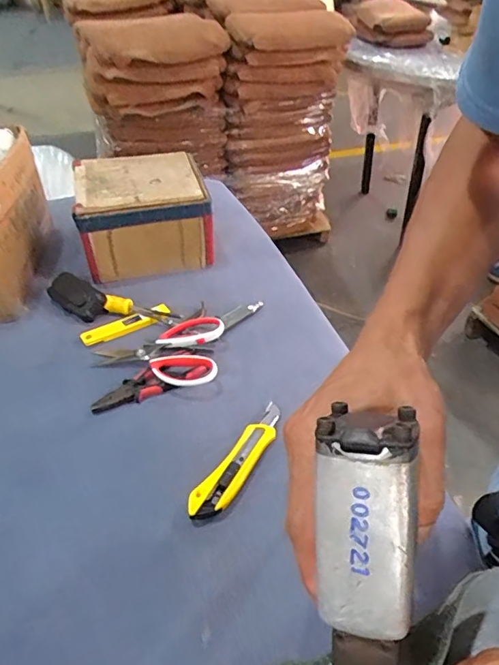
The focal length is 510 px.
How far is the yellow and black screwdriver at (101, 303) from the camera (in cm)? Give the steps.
Edge pixels: (60, 274), (179, 319)
Physical size across the view ≈ 19.3 cm
Size in pixels = √((179 − 60)² + (319 − 274)²) = 127 px
Depth = focal length × physical size ÷ size in pixels = 510 × 19.3 ÷ 127 = 77.5 cm
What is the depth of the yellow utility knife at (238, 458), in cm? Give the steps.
Edge pixels: (280, 412), (189, 518)
Physical size across the view ≈ 15.5 cm
Size in pixels = √((280 − 189)² + (518 − 412)²) = 140 px
Depth = focal length × physical size ÷ size in pixels = 510 × 15.5 ÷ 140 = 56.5 cm
